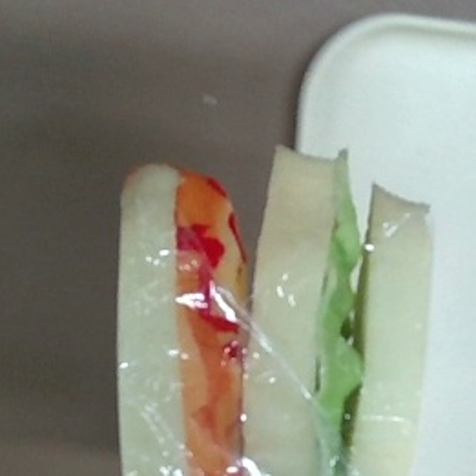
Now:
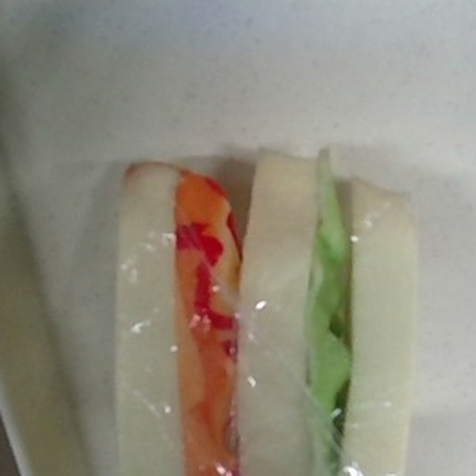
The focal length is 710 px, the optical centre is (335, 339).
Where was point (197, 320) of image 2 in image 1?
moved
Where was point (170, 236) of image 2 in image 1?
moved
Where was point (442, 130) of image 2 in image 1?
out of view
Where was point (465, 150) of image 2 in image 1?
out of view
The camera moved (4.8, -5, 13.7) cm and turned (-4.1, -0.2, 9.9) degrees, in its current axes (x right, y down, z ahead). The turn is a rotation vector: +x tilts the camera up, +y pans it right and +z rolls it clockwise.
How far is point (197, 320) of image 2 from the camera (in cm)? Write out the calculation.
Same point in image 1: it moved, so can't triangulate
Estimated depth: about 11.2 cm
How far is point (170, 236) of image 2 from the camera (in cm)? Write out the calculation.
Same point in image 1: it moved, so can't triangulate
Estimated depth: about 11.8 cm
